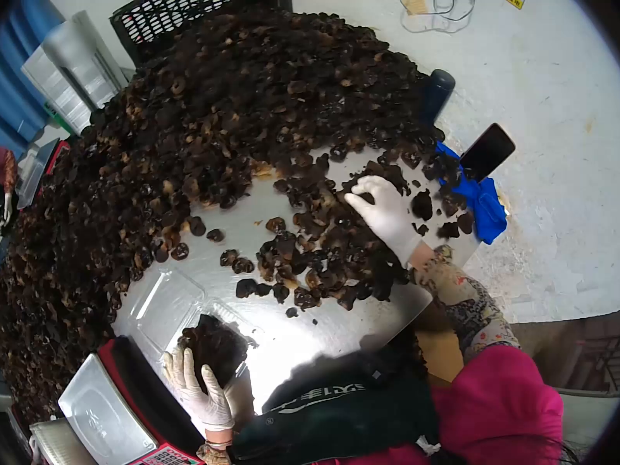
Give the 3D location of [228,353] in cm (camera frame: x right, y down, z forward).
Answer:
(-13.5, 20.5, 34.9)

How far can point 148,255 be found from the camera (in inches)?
16.51

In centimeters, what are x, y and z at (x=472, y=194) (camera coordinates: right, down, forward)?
(38.9, -9.2, 46.7)

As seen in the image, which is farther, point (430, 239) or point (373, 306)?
point (430, 239)

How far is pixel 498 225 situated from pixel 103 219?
0.909 meters

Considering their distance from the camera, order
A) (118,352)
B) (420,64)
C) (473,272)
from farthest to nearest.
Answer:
(473,272) > (420,64) > (118,352)

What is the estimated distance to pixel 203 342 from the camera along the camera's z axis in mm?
345

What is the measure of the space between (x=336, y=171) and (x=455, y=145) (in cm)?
34.7

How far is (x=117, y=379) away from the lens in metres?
0.264

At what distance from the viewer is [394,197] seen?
0.347 meters

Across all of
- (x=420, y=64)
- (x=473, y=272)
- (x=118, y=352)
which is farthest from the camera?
(x=473, y=272)

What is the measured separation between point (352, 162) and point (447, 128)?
0.956 feet

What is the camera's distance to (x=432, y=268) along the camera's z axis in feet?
0.989

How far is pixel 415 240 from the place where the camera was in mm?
328

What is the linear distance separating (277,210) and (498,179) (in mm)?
547

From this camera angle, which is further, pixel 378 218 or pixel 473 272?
pixel 473 272

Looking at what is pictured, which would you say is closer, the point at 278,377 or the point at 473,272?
the point at 278,377

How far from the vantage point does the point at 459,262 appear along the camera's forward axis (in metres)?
0.452

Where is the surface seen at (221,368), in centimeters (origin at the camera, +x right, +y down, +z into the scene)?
(-15.0, 23.5, 34.0)

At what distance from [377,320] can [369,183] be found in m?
0.242

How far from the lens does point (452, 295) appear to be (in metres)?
0.292

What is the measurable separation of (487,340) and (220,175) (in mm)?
559

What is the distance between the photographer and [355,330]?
15.49 inches
